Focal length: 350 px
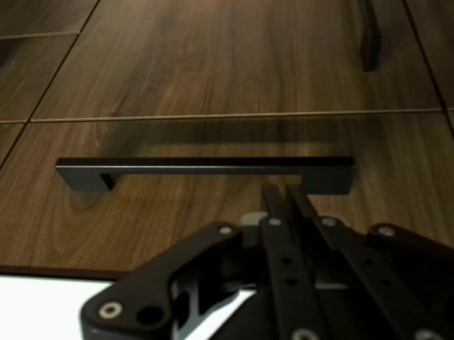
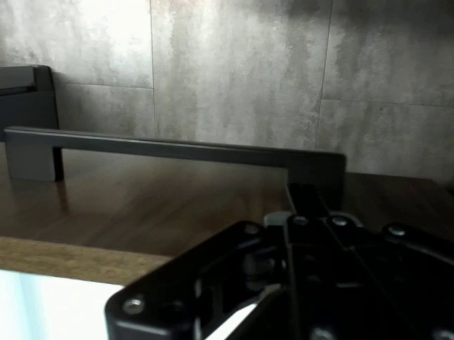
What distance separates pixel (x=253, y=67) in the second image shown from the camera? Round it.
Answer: approx. 90 cm
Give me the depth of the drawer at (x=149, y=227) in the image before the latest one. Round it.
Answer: approx. 25 cm
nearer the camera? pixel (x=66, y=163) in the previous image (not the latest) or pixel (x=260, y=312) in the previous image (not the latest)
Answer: pixel (x=260, y=312) in the previous image (not the latest)
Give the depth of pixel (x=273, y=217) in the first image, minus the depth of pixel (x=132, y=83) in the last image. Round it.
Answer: -84 cm
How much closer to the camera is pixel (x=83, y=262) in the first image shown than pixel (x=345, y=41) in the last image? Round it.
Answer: 61 cm
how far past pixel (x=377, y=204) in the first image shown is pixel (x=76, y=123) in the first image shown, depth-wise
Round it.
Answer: approx. 9 cm
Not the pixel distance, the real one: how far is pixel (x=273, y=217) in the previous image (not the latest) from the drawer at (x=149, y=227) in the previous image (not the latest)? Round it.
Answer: approx. 15 cm
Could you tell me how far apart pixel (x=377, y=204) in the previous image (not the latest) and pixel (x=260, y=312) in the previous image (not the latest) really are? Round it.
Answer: approx. 18 cm
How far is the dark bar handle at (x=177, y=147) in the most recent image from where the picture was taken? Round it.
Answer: approx. 21 cm
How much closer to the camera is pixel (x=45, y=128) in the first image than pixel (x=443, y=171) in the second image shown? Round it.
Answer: 57 cm
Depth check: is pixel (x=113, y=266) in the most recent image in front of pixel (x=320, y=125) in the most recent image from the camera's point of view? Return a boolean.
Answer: true
